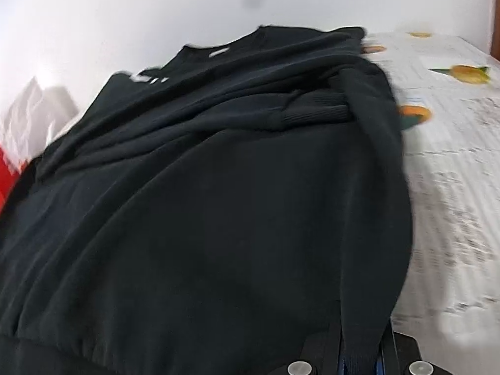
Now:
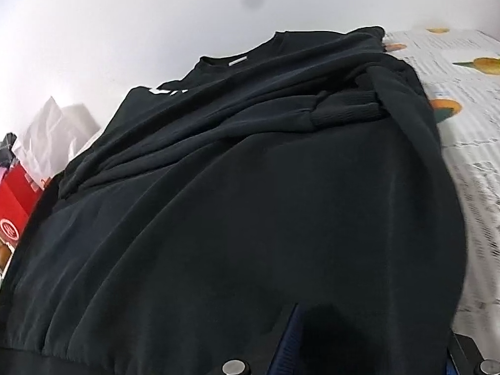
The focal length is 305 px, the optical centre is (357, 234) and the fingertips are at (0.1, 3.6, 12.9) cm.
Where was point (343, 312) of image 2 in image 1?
[296, 310]
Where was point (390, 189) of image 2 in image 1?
[350, 195]
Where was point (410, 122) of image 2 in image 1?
[375, 126]
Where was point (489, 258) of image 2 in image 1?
[442, 267]
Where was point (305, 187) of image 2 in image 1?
[270, 188]
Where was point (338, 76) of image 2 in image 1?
[312, 76]
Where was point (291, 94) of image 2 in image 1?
[265, 91]
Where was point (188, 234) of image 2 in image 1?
[159, 227]
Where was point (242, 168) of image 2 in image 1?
[212, 162]
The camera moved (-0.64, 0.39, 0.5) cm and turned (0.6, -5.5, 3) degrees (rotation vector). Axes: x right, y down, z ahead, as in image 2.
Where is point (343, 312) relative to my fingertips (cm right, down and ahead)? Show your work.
Match in image 1: (296, 310)
Lens distortion: too large to triangulate
Estimated depth ≈ 11.8 cm
Right of the camera = (x − centre x) × depth ÷ focal length = (343 − 357) × 11.8 ÷ 305 = -0.5 cm
Down from the camera = (y − centre y) × depth ÷ focal length = (312 − 234) × 11.8 ÷ 305 = 3.0 cm
From the fingertips = (right, down, depth) − fingertips = (-0.5, 3.0, 11.8) − (0.1, 3.6, 12.9) = (-0.6, -0.6, -1.1) cm
If I closed now, would that point be between the fingertips? yes
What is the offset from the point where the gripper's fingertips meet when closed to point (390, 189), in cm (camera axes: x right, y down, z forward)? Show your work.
Match in image 1: (350, 195)
Lens distortion: small
Without the rotation = (350, 195) rotated by (-0.6, 5.5, -3) degrees = (377, 198)
Shift in x = 377 − 390 = -13 px
Pixels from centre = 377 − 357 = 20 px
Depth = (focal length × move right − pixels from centre × move ahead) ÷ shift = (305 × (-0.64) − 20 × 0.5) ÷ (-13) = (-195.2 − 10) ÷ (-13) = -205.2 ÷ (-13) = 15.8 cm
Right of the camera = (x − centre x) × depth ÷ focal length = (390 − 357) × 15.8 ÷ 305 = 1.7 cm
Down from the camera = (y − centre y) × depth ÷ focal length = (189 − 234) × 15.8 ÷ 305 = -2.3 cm
From the fingertips = (right, down, depth) − fingertips = (1.7, -2.3, 15.8) − (0.1, 3.6, 12.9) = (1.6, -5.9, 2.9) cm
If I closed now, would that point be between the fingertips? no
